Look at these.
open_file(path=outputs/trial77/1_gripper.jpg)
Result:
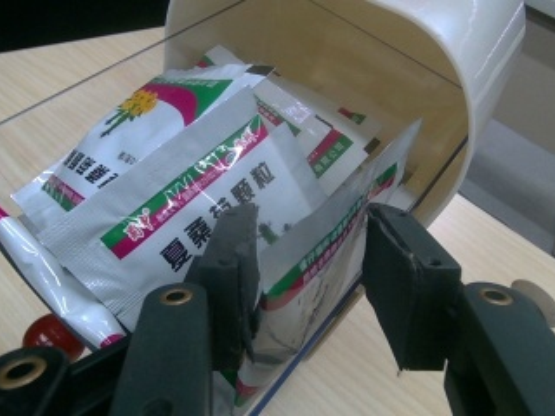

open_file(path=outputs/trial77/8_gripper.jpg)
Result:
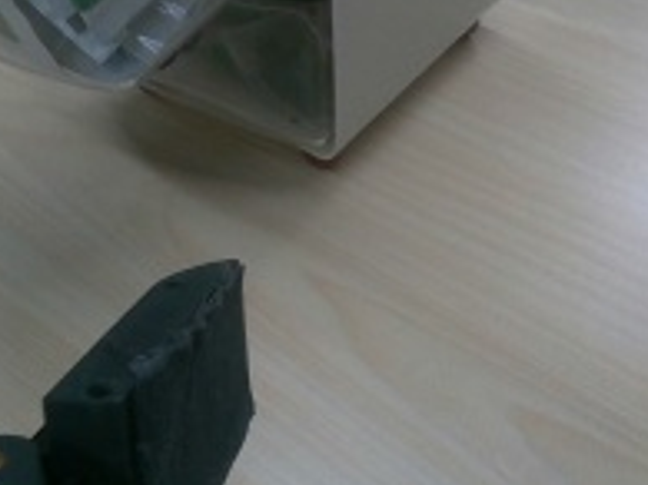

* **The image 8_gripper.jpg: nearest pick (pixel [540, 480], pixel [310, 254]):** pixel [540, 480]
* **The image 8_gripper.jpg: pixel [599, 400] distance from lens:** 21.8 cm
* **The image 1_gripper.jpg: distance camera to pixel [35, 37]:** 51.2 cm
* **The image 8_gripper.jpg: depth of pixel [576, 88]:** 33.3 cm
